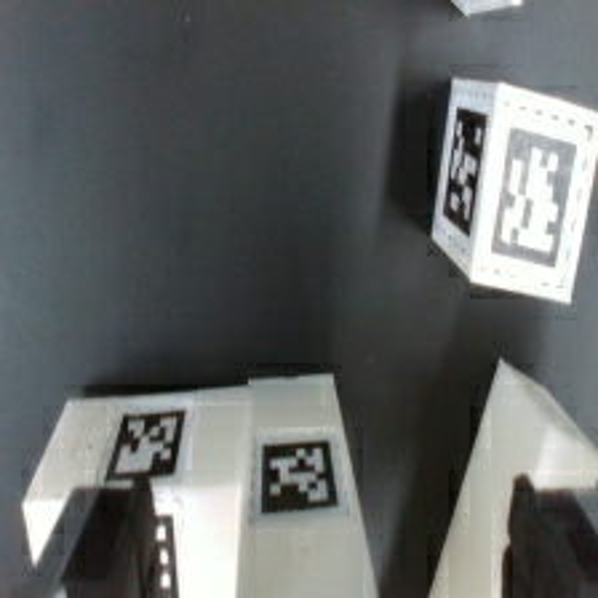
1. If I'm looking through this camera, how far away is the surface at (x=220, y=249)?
0.144 meters
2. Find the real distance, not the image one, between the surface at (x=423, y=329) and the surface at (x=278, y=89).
0.070 meters
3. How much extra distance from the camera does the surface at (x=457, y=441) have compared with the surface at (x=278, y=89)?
0.026 meters
